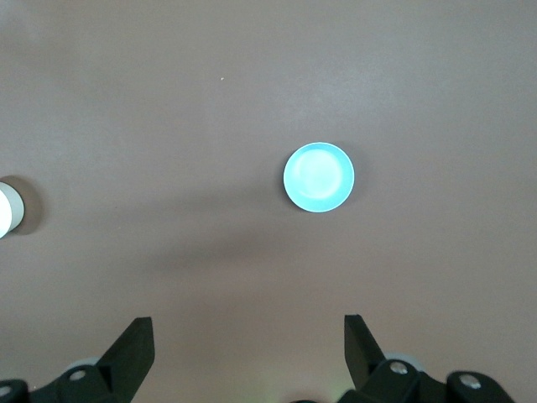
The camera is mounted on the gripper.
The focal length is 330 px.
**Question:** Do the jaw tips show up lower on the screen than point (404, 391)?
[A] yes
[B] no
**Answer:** B

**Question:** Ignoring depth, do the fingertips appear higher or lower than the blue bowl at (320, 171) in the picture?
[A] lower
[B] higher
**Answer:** A

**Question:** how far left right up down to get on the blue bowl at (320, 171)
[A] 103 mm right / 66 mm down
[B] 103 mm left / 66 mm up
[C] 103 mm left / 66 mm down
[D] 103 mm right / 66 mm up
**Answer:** D

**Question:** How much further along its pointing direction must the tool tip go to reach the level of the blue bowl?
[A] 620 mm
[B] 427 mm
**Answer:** B

